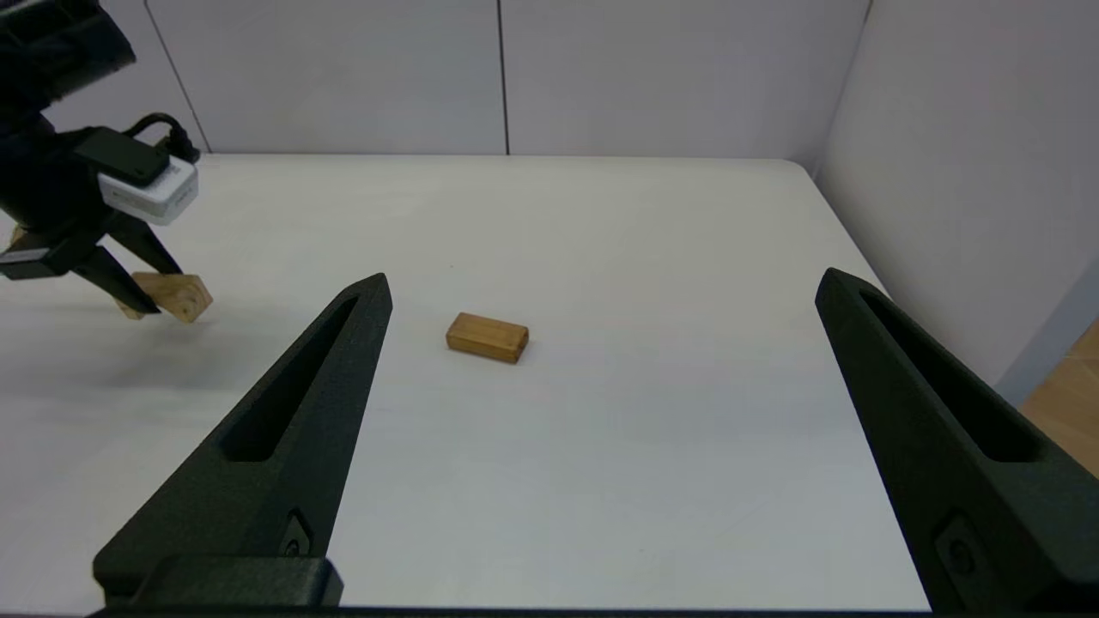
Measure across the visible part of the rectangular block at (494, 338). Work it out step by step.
Actual size ≈ 5.8 cm
Opposite edges: (449, 328), (525, 346)
Size in the image = √((525 − 449)² + (346 − 328)²) = 78 px
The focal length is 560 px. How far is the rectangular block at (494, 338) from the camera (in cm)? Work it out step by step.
Depth = focal length × actual size / size in the image = 560 × 5.8 / 78 = 41.6 cm
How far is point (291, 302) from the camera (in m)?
0.459
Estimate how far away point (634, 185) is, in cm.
62.4
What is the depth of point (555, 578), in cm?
27.9
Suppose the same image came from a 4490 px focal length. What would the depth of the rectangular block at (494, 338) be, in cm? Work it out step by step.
Depth = focal length × actual size / size in the image = 4490 × 5.8 / 78 = 333.9 cm
